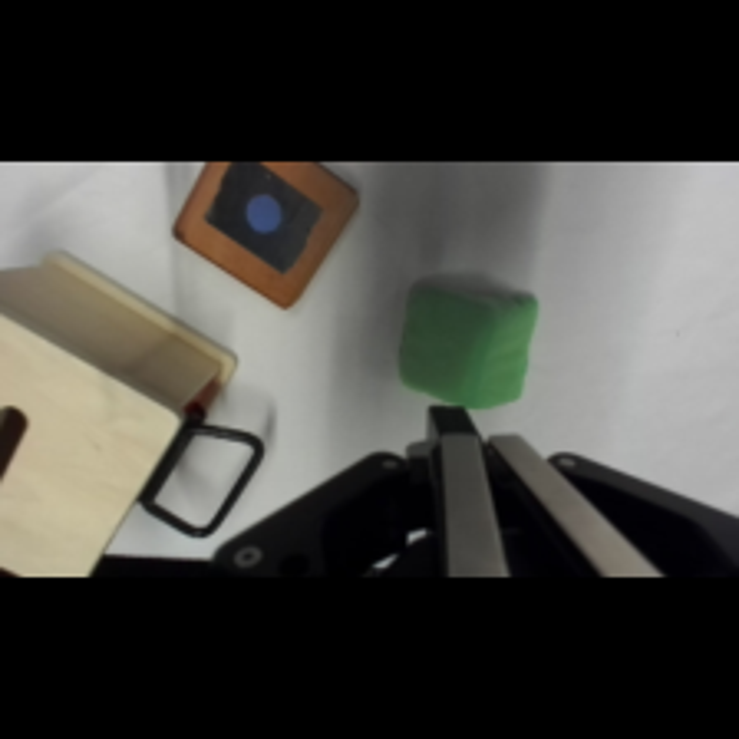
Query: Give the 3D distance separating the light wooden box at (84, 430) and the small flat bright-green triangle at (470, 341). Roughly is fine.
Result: Close to 242 millimetres.
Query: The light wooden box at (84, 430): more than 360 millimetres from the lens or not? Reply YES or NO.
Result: NO
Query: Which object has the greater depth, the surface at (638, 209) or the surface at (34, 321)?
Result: The surface at (638, 209), it's more distant.
